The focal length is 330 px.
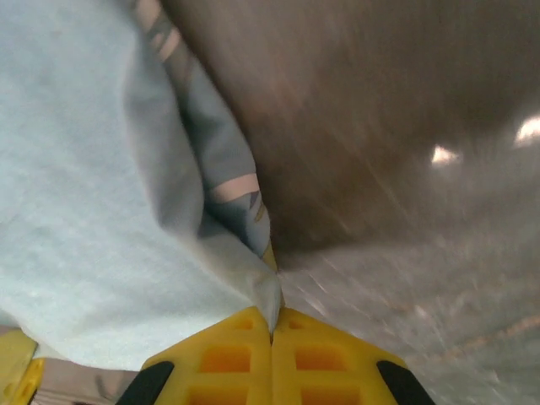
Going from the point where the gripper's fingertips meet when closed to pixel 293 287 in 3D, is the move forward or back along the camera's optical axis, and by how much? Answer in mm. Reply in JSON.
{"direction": "forward", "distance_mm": 27}

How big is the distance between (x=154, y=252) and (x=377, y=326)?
8.2 cm

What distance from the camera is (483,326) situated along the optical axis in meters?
0.101

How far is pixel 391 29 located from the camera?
0.197 feet

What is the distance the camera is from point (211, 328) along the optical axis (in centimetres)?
7.7

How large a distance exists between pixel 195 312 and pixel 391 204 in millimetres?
78

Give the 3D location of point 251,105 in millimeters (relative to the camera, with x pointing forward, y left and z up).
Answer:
(79, 5, 23)

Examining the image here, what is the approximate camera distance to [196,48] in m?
0.075

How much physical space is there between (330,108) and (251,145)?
0.023 meters

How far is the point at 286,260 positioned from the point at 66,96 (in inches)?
3.13

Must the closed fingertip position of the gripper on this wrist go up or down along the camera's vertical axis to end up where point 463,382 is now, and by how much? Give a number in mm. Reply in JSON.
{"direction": "down", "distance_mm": 34}

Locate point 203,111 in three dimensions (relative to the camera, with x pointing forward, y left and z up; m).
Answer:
(0.079, 0.017, 0.021)

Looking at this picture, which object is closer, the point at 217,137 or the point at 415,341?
the point at 217,137

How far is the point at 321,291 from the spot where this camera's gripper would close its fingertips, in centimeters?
2.9

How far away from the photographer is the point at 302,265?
0.363 ft

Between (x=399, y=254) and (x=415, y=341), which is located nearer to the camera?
(x=399, y=254)

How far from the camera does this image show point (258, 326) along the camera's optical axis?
79 mm

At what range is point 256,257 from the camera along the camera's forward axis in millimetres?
92

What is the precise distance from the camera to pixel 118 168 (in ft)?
0.303

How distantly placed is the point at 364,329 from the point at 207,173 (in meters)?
0.084

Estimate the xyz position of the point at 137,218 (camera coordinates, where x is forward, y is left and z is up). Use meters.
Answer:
(0.101, 0.042, -0.006)

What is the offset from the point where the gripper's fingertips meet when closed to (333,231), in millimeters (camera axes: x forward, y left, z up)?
(3, -17, 26)

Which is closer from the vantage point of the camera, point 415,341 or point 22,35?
point 22,35

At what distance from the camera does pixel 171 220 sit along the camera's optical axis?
84 millimetres

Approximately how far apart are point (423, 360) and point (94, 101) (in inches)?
5.47
